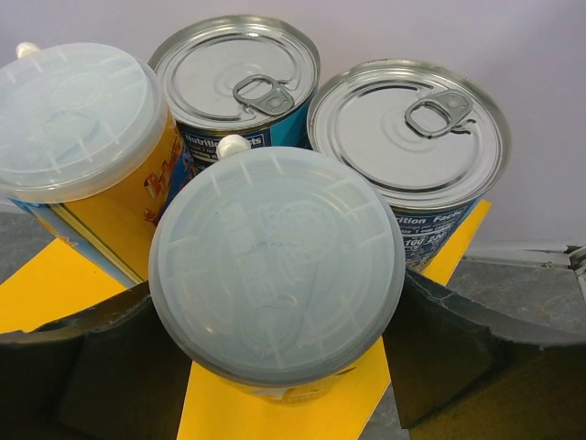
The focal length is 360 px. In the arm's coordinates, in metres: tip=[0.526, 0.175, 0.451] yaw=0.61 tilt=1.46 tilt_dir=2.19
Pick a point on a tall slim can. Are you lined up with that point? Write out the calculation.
Tall slim can: at (275, 266)
Spot straight below the gripper: (288, 261)
Offset right in the picture ~ -0.001 m
Offset up in the picture ~ -0.030 m
Picture right, in the arm's axes = (cos(yaw), sin(yaw)) = (cos(0.61), sin(0.61)) = (0.820, 0.573)
Picture up, in the arm's axes = (-sin(yaw), cos(yaw)) = (-0.573, 0.820)
Move = offset right * picture right + offset up * picture up = -0.001 * (0.820, 0.573) + (-0.030) * (-0.573, 0.820) = (0.016, -0.025) m
New position = tip + move = (0.526, 0.175) + (0.016, -0.025) = (0.542, 0.150) m
Length of the move = sqrt(0.016**2 + (-0.025)**2) = 0.030 m
Lined up (within 0.02 m)? 0.030 >= 0.02, so no
